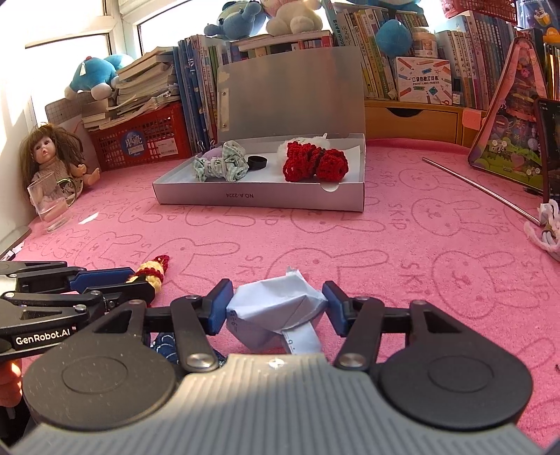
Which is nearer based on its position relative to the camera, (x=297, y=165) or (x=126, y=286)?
(x=126, y=286)

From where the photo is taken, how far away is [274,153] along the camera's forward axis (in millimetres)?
500

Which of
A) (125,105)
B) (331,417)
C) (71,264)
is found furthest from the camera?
(125,105)

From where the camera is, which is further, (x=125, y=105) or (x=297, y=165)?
(x=125, y=105)

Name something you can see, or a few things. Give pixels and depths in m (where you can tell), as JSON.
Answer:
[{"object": "doll", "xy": [49, 153]}, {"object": "folded white paper packet", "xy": [276, 312], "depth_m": 0.114}, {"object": "glass cup", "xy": [47, 202]}]

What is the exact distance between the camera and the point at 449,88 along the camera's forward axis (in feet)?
1.255

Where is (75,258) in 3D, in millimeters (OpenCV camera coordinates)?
(-272, 49, 273)

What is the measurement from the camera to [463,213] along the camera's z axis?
9.70 inches

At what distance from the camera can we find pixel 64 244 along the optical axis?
313mm

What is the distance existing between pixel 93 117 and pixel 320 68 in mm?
644

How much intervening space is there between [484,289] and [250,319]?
0.606 ft

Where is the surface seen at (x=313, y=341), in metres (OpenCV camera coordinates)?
(0.017, 0.055, 0.111)

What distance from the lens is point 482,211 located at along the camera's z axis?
0.797 feet

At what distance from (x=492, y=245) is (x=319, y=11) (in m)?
0.569

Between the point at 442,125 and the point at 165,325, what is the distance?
55.4 cm

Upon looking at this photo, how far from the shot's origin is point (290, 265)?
0.222m

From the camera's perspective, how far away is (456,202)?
0.886 feet

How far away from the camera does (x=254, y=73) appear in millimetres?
489
